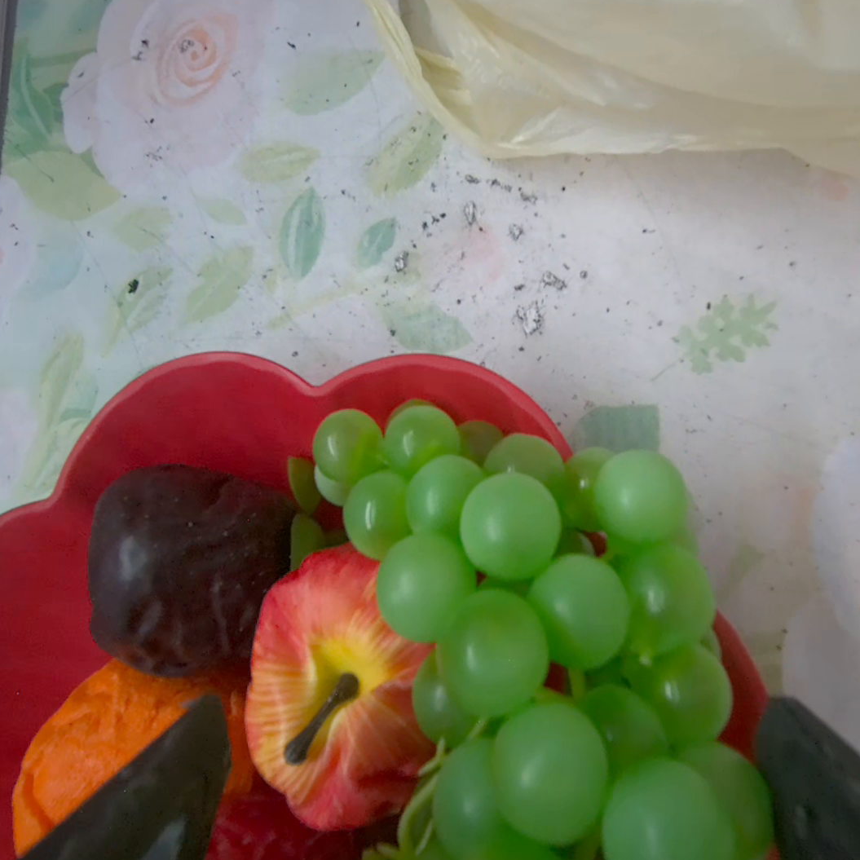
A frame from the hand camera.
i need the depth for the green round fruit at pixel 424,574
Reply in plain English.
From the viewpoint of this photo, the green round fruit at pixel 424,574 is 4.0 inches away.

Ignore everything else; how wide is the green round fruit at pixel 424,574? Reply in plain English.
For the green round fruit at pixel 424,574, the width is 0.6 inches.

What distance is the red apple at pixel 337,743 from the camera at? Reply in plain English.
In this image, the depth of the red apple at pixel 337,743 is roughly 4.8 inches.

Please estimate how far the red apple at pixel 337,743 lies from the green round fruit at pixel 424,574. Reply in plain English.
As the crow flies, the red apple at pixel 337,743 to the green round fruit at pixel 424,574 is 2.0 inches.

